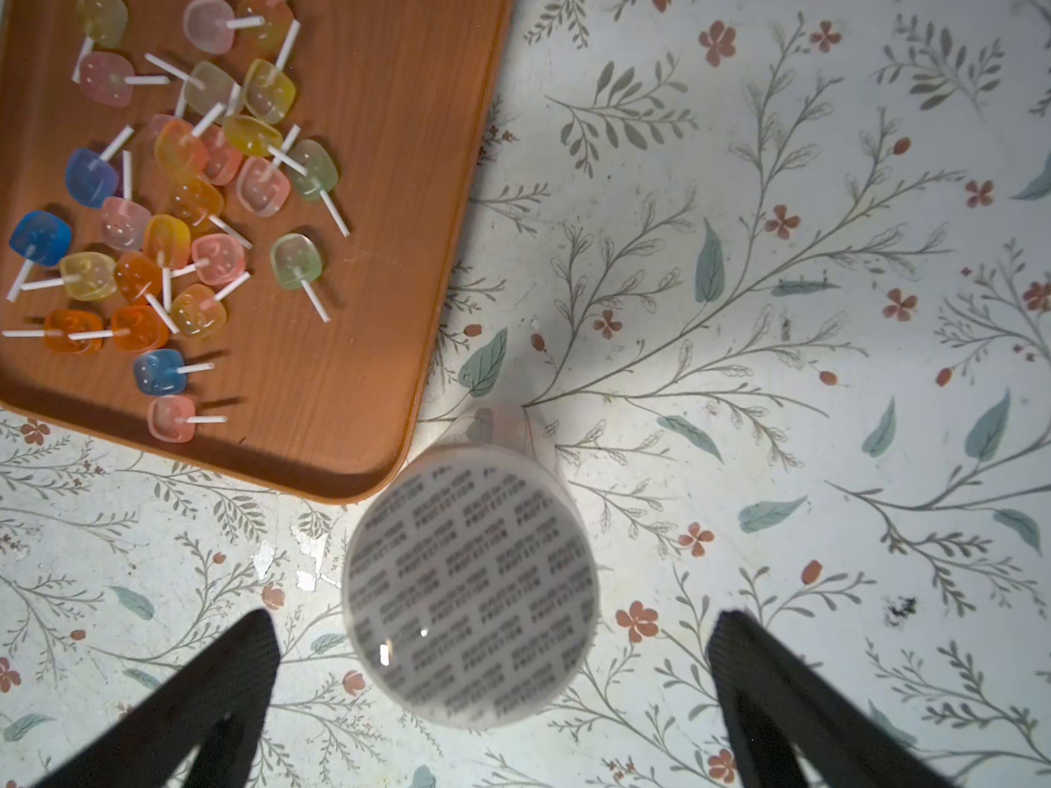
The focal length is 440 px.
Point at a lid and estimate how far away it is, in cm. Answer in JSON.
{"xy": [469, 567], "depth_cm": 9.2}
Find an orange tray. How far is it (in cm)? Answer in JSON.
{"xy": [316, 388], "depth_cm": 21.2}
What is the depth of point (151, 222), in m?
0.20
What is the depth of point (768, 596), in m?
0.21
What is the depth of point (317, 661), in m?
0.22
